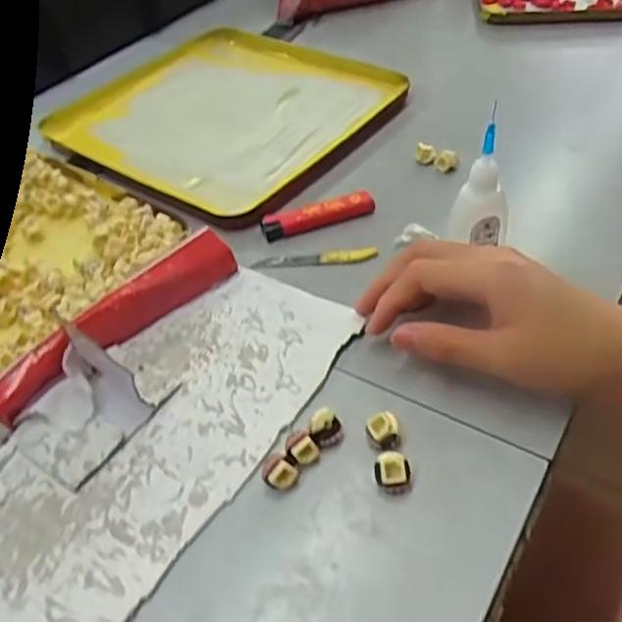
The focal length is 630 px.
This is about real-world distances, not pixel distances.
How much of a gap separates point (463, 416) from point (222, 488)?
124mm

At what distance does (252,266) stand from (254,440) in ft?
0.452

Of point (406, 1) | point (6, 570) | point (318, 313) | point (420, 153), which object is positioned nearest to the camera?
point (6, 570)

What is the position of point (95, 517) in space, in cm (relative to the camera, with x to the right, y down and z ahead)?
(-10.0, 9.6, 29.4)

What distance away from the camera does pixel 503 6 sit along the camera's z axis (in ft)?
2.141

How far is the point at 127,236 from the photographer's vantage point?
1.367 ft

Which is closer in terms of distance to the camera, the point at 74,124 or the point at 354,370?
the point at 354,370

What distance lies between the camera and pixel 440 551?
0.278 metres

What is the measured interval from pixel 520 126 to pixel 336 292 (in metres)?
0.502

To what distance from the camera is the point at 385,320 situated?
1.119 ft

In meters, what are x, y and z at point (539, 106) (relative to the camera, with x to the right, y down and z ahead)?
(0.265, -0.237, 0.735)

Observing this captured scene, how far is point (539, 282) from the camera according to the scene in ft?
1.020

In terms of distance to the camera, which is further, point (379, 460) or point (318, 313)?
point (318, 313)

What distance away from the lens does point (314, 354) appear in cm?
35.2

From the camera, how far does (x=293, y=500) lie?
29.6 cm

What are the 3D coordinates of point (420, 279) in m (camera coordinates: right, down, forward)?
(0.056, -0.016, 0.323)

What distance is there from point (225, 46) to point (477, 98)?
0.977 ft

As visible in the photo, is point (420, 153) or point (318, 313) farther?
point (420, 153)

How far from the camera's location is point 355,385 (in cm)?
34.0

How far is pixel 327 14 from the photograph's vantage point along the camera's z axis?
67.4 centimetres

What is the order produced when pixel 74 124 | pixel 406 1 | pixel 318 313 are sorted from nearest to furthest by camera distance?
pixel 318 313, pixel 74 124, pixel 406 1

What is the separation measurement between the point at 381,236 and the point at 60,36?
438mm

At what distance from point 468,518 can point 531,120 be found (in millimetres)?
605
